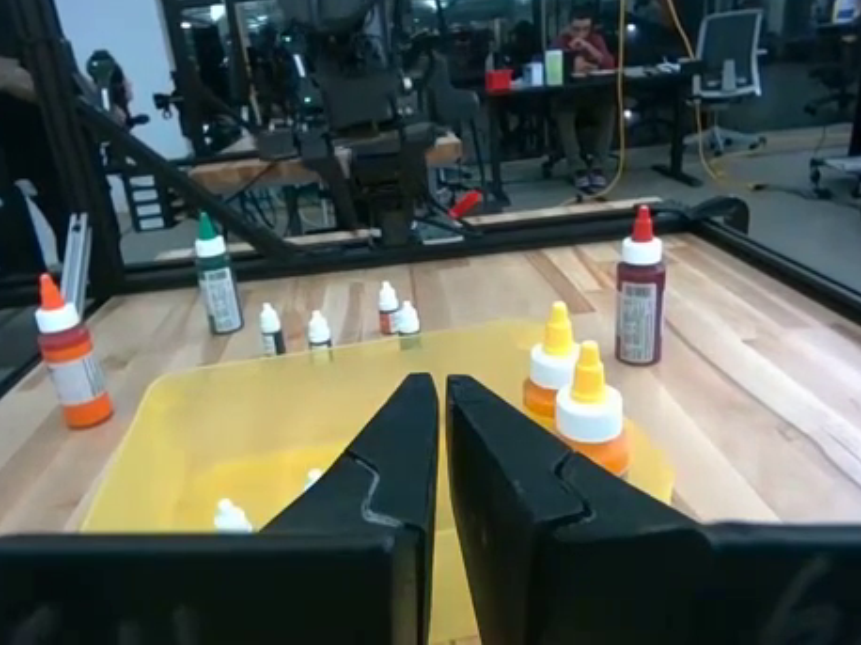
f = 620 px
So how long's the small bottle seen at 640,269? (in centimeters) 11.9 centimeters
